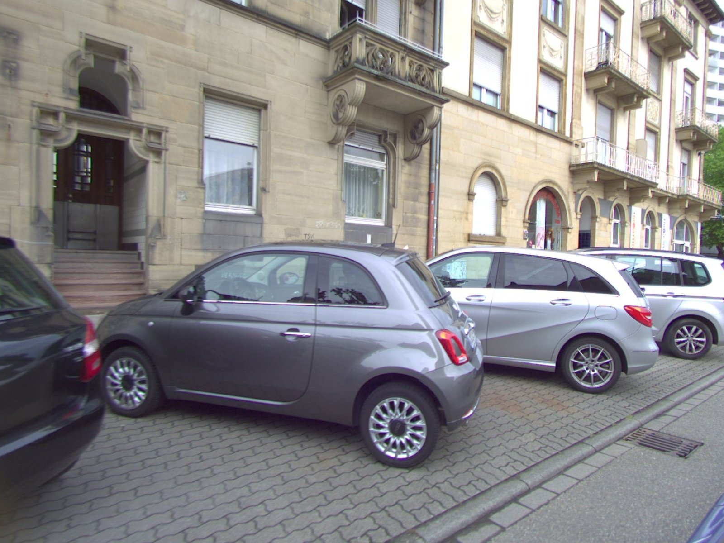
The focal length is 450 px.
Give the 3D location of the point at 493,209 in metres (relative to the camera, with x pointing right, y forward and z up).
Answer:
(4.07, 13.69, 1.84)

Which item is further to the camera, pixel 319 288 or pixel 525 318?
pixel 525 318

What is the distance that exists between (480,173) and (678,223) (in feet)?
53.7

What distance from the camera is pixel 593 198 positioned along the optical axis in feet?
57.2

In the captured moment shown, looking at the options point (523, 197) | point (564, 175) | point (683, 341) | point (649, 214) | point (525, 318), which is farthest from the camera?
point (649, 214)

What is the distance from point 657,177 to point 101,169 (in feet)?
67.6

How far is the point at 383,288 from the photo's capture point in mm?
3216

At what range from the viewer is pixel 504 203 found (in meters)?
13.7

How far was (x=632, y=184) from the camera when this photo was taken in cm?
1906

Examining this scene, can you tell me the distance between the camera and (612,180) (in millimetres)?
17628

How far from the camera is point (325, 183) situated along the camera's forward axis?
383 inches

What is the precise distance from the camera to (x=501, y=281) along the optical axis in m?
5.22

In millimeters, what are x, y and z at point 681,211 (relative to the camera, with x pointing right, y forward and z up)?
(17157, 23327, 3082)

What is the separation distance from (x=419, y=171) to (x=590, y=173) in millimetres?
8101

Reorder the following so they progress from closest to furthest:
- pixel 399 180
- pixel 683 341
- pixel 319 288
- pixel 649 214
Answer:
pixel 319 288
pixel 683 341
pixel 399 180
pixel 649 214

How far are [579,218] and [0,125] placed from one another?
59.9 ft

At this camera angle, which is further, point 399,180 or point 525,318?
point 399,180

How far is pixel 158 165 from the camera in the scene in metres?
7.84

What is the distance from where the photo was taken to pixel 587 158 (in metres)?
15.6

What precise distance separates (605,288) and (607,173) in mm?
14038

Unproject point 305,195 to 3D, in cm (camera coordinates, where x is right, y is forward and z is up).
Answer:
(-118, 944, 153)

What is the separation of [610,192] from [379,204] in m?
11.6

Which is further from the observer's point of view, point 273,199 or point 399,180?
point 399,180
